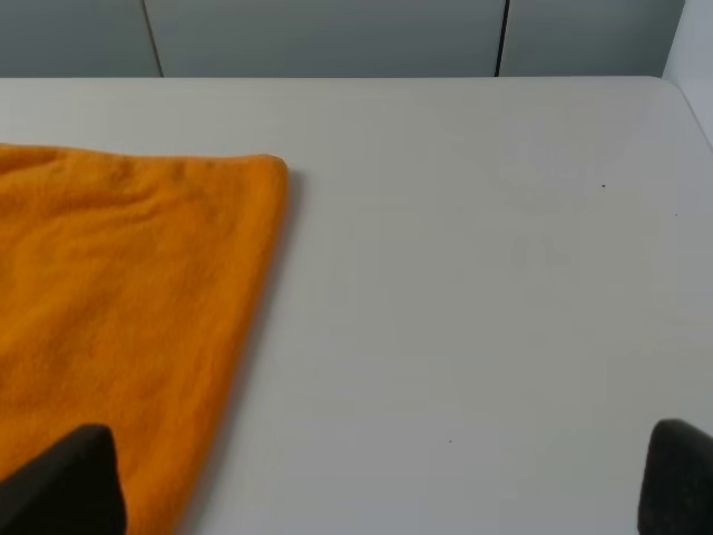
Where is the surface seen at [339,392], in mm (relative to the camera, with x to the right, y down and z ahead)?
(-12, 76, 416)

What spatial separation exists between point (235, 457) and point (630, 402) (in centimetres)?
23.5

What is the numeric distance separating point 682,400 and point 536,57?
1.441ft

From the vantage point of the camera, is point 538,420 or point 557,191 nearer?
point 538,420

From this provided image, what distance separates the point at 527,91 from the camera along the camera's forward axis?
638 millimetres

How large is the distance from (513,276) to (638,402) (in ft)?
0.387

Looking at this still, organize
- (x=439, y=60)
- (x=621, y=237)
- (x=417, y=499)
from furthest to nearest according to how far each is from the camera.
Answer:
(x=439, y=60)
(x=621, y=237)
(x=417, y=499)

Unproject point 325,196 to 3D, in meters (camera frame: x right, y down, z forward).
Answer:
(-0.027, -0.058, 0.539)

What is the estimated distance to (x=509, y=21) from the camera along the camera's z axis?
70.3 centimetres

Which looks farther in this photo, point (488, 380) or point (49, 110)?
point (49, 110)

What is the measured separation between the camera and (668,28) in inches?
27.65

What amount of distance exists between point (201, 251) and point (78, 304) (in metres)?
0.090

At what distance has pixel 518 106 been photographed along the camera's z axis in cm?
62.3

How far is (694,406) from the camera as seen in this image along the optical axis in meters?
0.410

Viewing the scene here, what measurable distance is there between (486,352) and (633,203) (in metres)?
0.194

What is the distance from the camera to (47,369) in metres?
0.425

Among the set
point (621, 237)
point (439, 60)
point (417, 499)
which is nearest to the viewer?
point (417, 499)

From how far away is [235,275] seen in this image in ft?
1.564

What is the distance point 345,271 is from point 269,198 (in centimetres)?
9.2

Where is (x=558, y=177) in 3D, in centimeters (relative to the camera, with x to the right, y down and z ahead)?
(16.2, -7.4, 55.4)

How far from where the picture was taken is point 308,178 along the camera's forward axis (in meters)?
0.554

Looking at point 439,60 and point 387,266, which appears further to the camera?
point 439,60

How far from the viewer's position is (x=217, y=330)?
44.3 centimetres
